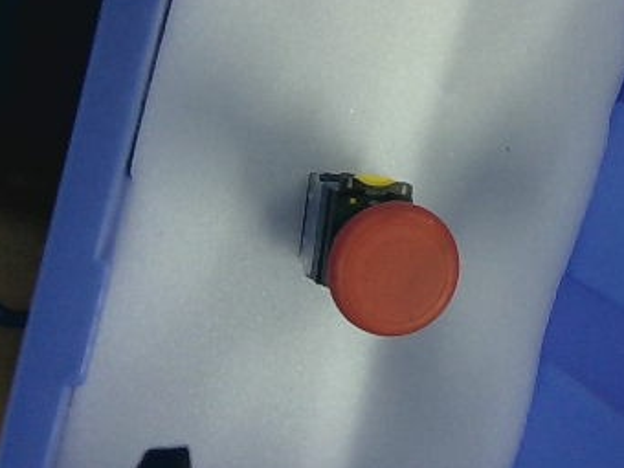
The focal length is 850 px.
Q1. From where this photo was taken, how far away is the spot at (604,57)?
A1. 31.9 cm

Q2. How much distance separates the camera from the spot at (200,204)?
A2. 30.5 cm

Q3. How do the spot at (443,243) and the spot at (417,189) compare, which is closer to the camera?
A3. the spot at (443,243)

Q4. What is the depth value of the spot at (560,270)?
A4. 33.5 cm

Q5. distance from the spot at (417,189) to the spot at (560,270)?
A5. 6.9 cm

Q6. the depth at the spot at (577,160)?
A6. 32.6 cm

